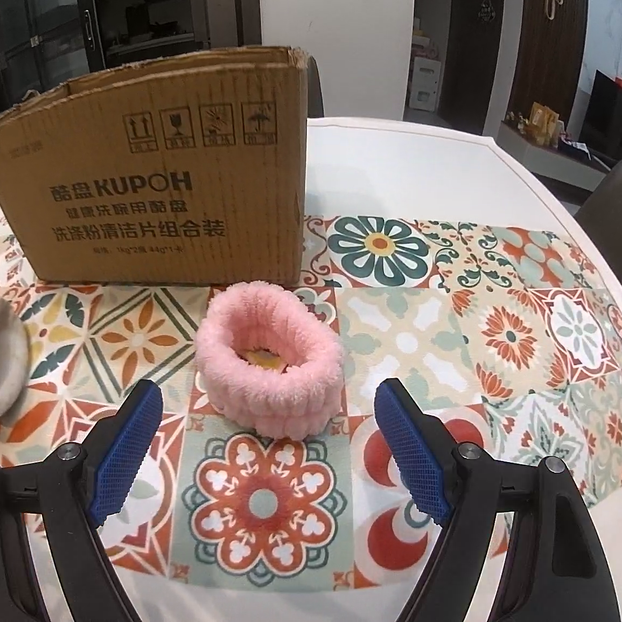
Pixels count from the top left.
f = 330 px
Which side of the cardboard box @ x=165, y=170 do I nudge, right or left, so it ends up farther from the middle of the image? right
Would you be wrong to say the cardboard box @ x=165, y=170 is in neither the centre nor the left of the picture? yes
